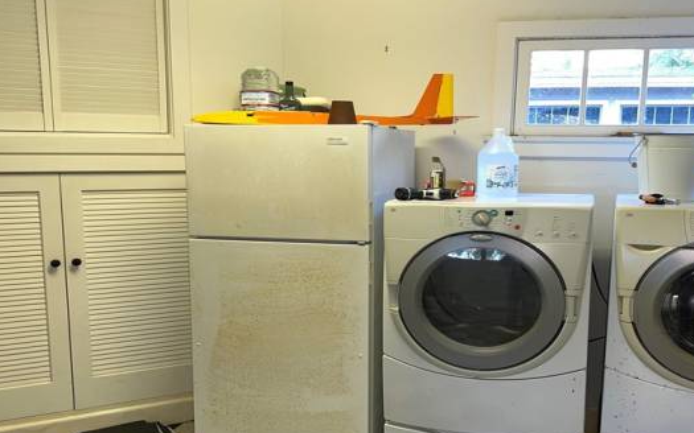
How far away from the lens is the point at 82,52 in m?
2.67

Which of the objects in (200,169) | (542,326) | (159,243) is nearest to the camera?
(542,326)

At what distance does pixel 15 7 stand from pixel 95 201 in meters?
0.76

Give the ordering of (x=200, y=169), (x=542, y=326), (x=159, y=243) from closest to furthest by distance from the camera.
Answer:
1. (x=542, y=326)
2. (x=200, y=169)
3. (x=159, y=243)

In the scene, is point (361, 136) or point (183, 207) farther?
point (183, 207)

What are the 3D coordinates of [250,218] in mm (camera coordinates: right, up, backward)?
(-339, -9, -2375)

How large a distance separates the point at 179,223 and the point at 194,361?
63 centimetres

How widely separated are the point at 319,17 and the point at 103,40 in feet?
2.98

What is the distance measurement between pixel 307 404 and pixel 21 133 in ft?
4.87

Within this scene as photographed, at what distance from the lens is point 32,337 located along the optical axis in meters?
2.67

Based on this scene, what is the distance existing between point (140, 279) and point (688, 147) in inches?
83.9

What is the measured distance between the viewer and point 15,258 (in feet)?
8.60

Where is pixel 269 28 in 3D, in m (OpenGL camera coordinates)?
(-0.34, 0.83, -3.02)

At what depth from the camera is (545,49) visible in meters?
2.74

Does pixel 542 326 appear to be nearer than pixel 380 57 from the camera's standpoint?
Yes

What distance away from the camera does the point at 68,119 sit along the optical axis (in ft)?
8.73

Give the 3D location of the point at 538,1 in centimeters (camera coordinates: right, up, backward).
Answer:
(78, 87, -272)

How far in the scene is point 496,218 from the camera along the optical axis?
205 centimetres

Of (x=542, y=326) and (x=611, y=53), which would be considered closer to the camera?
(x=542, y=326)

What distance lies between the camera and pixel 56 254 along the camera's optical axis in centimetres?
267

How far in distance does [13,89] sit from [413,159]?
5.13 feet

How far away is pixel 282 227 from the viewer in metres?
2.35

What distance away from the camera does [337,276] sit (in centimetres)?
231
